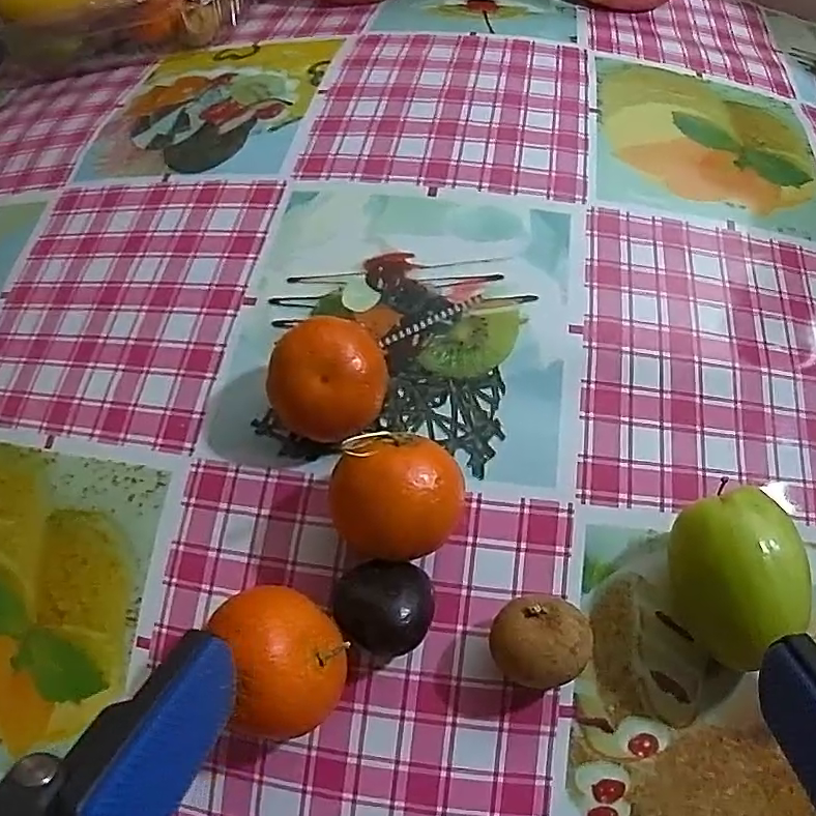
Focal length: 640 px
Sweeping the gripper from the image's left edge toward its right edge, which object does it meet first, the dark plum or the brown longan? The dark plum.
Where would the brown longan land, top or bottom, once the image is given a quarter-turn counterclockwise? Top.
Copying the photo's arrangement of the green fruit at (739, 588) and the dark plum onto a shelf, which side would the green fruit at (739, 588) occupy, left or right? Right.
